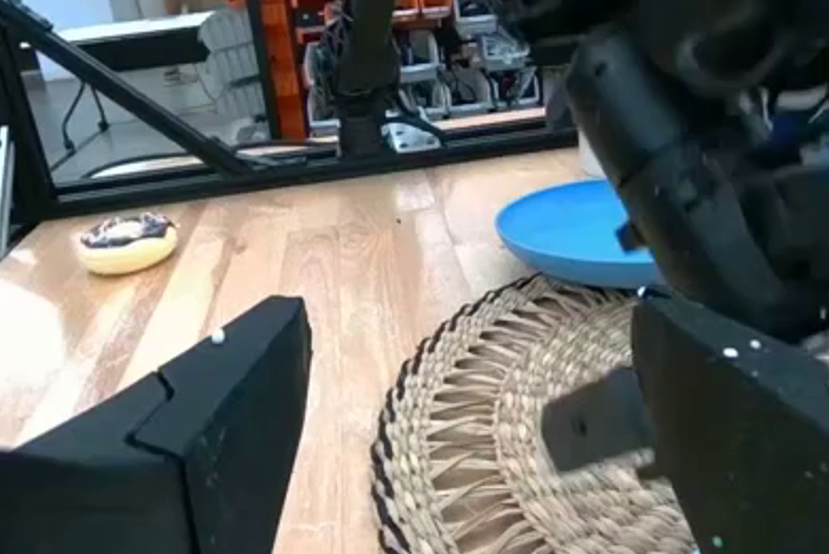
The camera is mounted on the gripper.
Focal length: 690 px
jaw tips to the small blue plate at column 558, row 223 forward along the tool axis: 400 mm
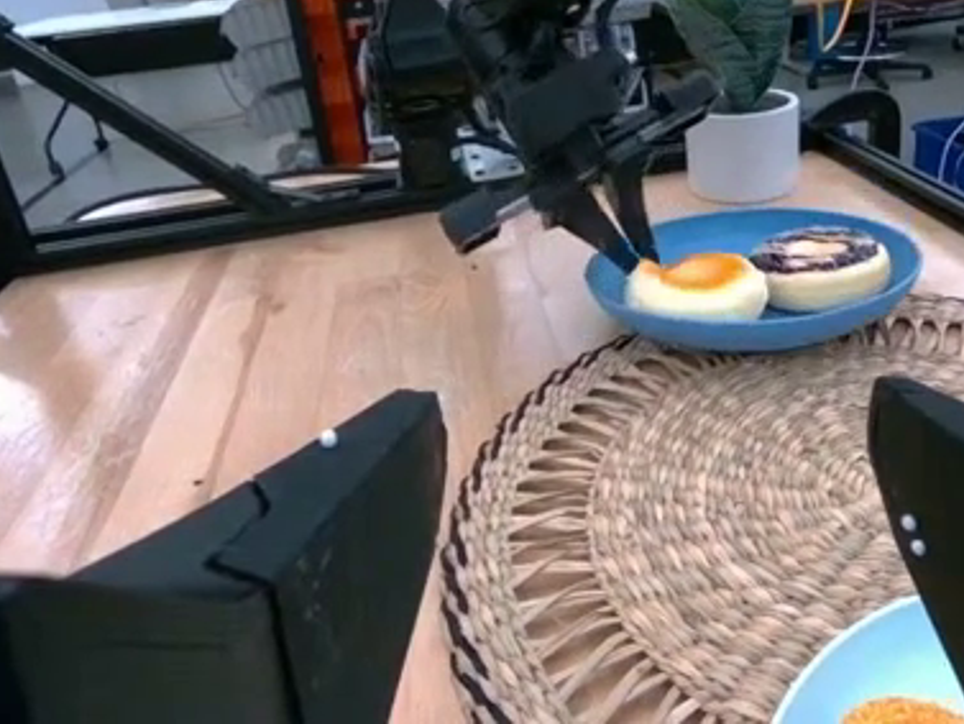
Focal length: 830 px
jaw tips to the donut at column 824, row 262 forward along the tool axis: 344 mm
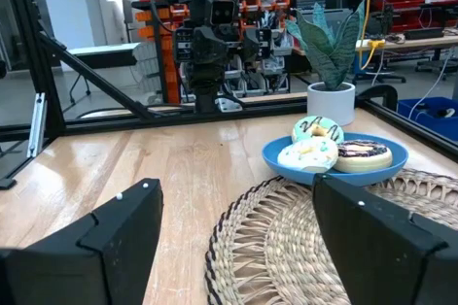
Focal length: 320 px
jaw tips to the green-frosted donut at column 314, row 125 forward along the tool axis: 395 mm
